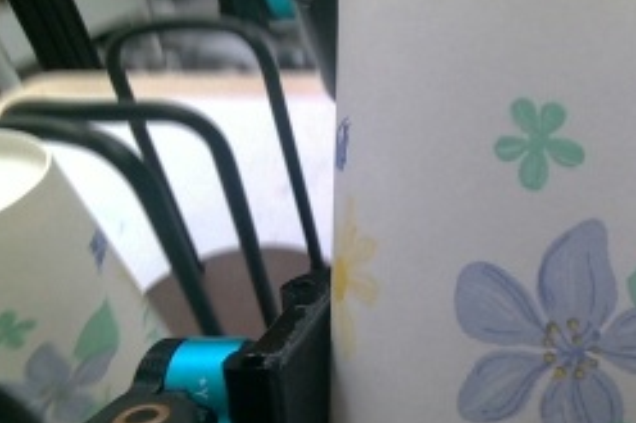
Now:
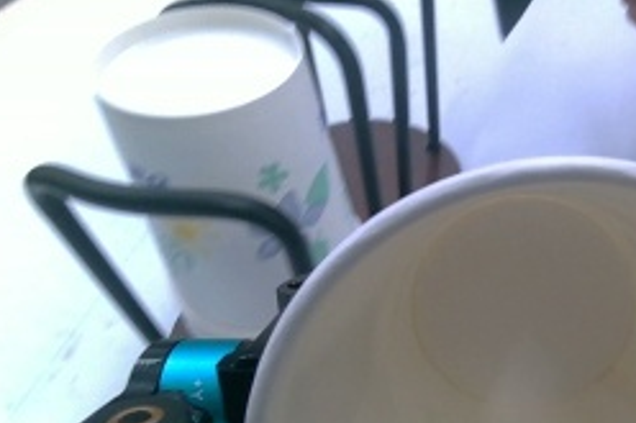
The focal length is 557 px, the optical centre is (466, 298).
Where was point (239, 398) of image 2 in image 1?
on the gripper
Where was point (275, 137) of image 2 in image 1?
[2, 277]
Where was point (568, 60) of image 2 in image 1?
hidden
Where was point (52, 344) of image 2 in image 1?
out of view
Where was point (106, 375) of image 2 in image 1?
out of view
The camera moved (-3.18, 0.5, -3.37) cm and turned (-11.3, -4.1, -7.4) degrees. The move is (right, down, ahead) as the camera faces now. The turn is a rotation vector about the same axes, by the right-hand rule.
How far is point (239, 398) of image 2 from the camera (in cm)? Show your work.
Match in image 1: it moves with the camera, so can't triangulate
Depth ≈ 8.1 cm
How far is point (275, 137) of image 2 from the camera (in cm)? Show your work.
Match in image 1: (2, 277)
Lens distortion: small
With the camera's turn undone = (2, 277) rotated by (11.3, 4.1, 7.4) degrees = (64, 112)
Parallax in x = 64 − 275 = -211 px
Pixels from centre = 64 − 466 = -402 px
Depth = (focal length × move right − pixels from centre × move ahead) ÷ parallax = (557 × (-3.18) − (-402) × (-3.37)) ÷ (-211) = (-1771.26 − 1354.74) ÷ (-211) = -3126 ÷ (-211) = 14.8 cm
